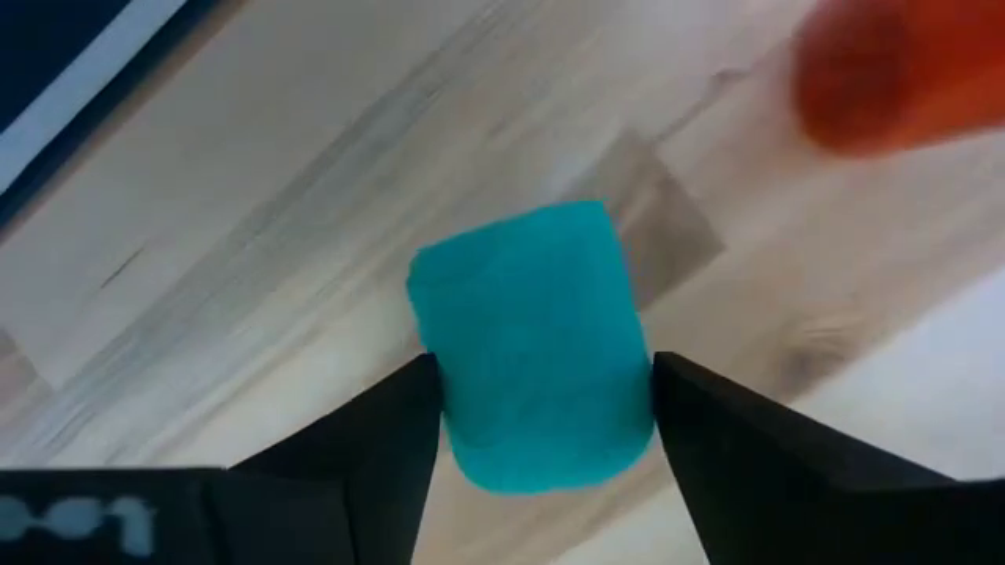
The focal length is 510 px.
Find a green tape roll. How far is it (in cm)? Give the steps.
Pixel: (534, 369)
Endpoints: (501, 221), (574, 489)
Span in pixels = sqrt((574 - 501)**2 + (489 - 221)**2) = 278 px
Physical span ~ 5.7 cm
Distance = focal length * physical span / span in pixels = 510 * 5.7 / 278 = 10.5 cm
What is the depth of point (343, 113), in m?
0.14
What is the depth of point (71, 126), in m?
0.14
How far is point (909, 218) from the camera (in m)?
0.13
